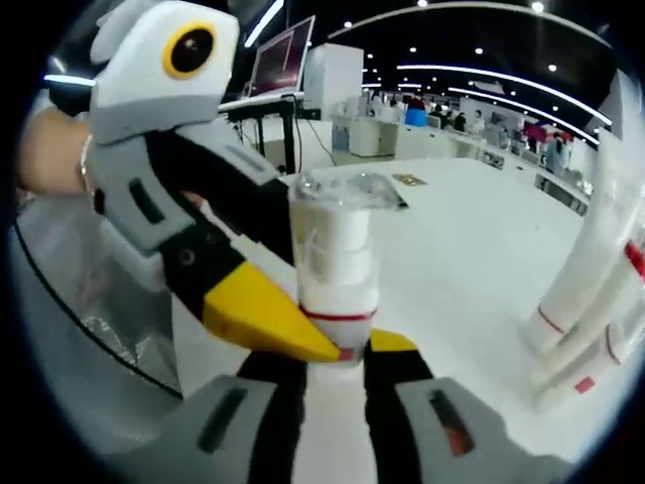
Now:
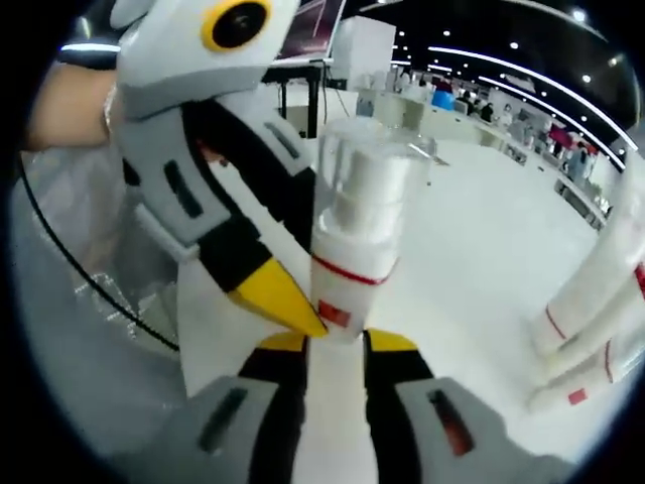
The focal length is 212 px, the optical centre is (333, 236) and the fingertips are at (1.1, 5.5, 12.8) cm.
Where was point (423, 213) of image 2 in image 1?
[404, 236]
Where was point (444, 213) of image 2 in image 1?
[426, 232]
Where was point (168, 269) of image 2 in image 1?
[160, 314]
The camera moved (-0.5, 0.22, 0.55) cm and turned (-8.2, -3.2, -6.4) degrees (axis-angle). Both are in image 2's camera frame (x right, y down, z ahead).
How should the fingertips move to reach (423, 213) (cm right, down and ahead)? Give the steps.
In image 1: (404, 236)
Lens distortion: small
Without the rotation = (404, 236) rotated by (8.2, 3.2, 6.4) degrees = (419, 214)
Disparity in x = 419 - 423 = -4 px, too small to triangulate
Depth by eye: about 23.9 cm
Right of the camera: about 10.9 cm
Down from the camera: about -2.8 cm
Offset = (right, down, depth) - fingertips = (10.9, -2.8, 23.9) - (1.1, 5.5, 12.8) = (9.8, -8.3, 11.1) cm
Between the fingers? no
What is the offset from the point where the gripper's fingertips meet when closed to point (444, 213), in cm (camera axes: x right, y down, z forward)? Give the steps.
In image 1: (426, 232)
Lens distortion: small
Without the rotation = (426, 232) rotated by (8.2, 3.2, 6.4) degrees = (443, 212)
Disparity in x = 443 - 444 = -1 px, too small to triangulate
Depth by eye: about 24.4 cm
Right of the camera: about 14.3 cm
Down from the camera: about -3.0 cm
Offset = (right, down, depth) - fingertips = (14.3, -3.0, 24.4) - (1.1, 5.5, 12.8) = (13.2, -8.5, 11.6) cm
Between the fingers? no
